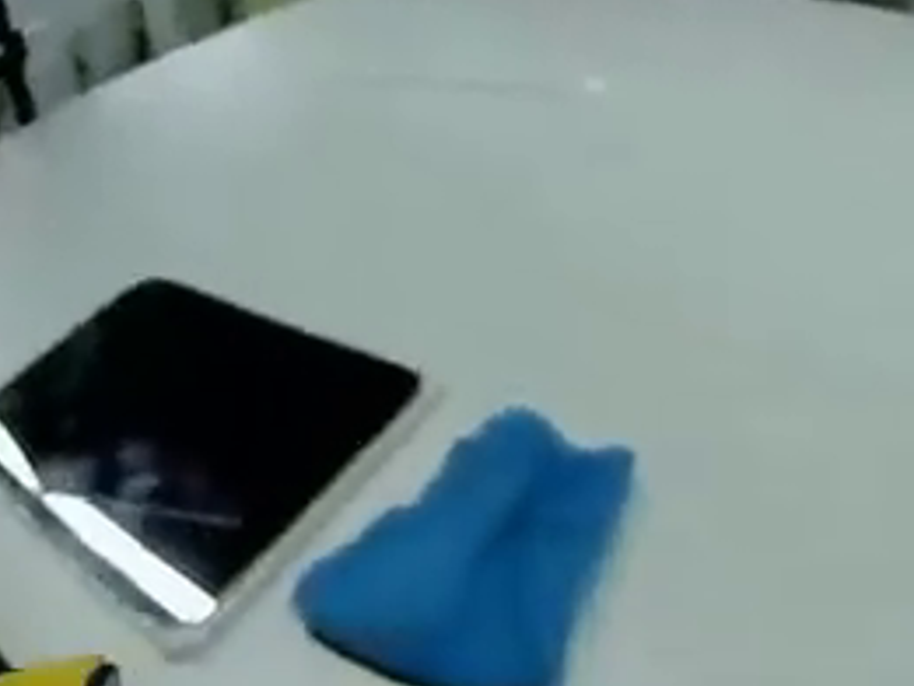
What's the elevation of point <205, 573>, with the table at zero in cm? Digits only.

0.0

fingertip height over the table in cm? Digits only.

8.9

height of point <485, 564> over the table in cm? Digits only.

1.8

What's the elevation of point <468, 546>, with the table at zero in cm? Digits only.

2.0

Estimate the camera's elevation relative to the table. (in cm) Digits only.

21.2

